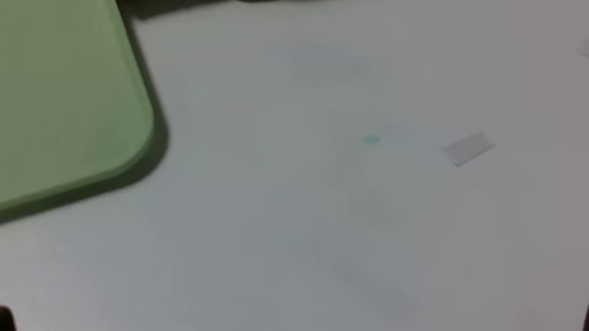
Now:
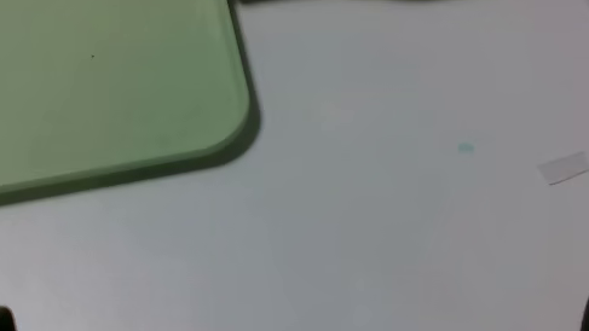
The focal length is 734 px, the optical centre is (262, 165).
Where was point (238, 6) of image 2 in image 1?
[135, 22]
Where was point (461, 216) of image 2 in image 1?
[373, 207]
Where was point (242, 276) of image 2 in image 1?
[163, 293]
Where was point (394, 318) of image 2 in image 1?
[318, 315]
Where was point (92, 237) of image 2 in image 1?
[5, 274]
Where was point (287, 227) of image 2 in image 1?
[204, 239]
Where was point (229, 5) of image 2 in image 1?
[124, 22]
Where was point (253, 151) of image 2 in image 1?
[163, 167]
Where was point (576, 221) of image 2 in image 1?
[482, 198]
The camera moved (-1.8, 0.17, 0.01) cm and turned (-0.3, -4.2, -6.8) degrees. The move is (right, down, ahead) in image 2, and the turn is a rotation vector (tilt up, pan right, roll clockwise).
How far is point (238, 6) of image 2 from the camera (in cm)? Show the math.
Same point in image 1: (135, 22)
Lens distortion: small
Corrected for the turn = (135, 22) rotated by (0.3, 4.2, 6.8) degrees = (207, 9)
Parallax in x = 207 − 238 = -31 px
Pixels from centre = 207 − 262 = -55 px
Depth = (focal length × move right − pixels from centre × move ahead) ÷ parallax = (734 × (-1.8) − (-55) × 0.01) ÷ (-31) = (-1321.2 − (-0.55)) ÷ (-31) = -1320.65 ÷ (-31) = 42.6 cm
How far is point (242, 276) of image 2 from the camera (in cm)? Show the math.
Same point in image 1: (163, 293)
Lens distortion: small
Corrected for the turn = (163, 293) rotated by (0.3, 4.2, 6.8) degrees = (203, 279)
Parallax in x = 203 − 242 = -39 px
Pixels from centre = 203 − 262 = -59 px
Depth = (focal length × move right − pixels from centre × move ahead) ÷ parallax = (734 × (-1.8) − (-59) × 0.01) ÷ (-39) = (-1321.2 − (-0.59)) ÷ (-39) = -1320.61 ÷ (-39) = 33.9 cm
